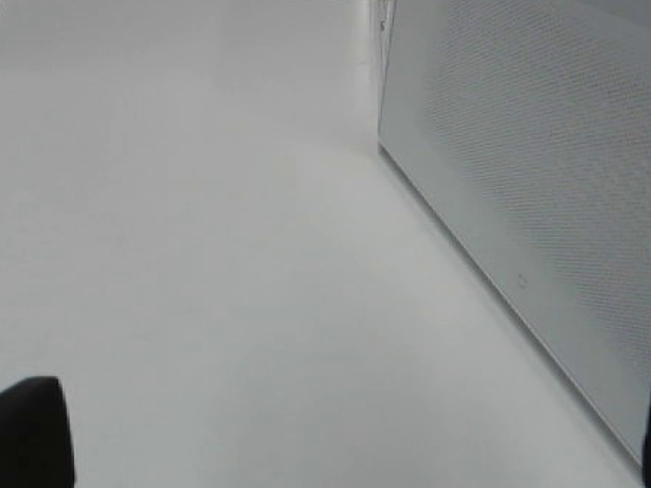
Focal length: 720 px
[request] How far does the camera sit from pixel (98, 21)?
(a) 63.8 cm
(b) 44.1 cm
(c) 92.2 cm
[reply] (a)
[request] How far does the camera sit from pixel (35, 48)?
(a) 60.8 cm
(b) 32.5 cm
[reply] (a)
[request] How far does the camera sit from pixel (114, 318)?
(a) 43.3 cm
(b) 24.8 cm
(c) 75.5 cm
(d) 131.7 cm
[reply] (a)
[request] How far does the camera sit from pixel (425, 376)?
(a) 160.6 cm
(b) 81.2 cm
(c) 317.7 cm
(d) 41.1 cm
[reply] (d)
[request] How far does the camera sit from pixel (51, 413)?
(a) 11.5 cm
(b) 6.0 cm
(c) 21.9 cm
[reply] (a)
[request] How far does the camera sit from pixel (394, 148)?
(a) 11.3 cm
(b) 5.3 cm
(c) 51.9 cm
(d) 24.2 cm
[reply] (c)
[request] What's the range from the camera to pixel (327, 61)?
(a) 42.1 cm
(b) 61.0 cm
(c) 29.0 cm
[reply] (b)
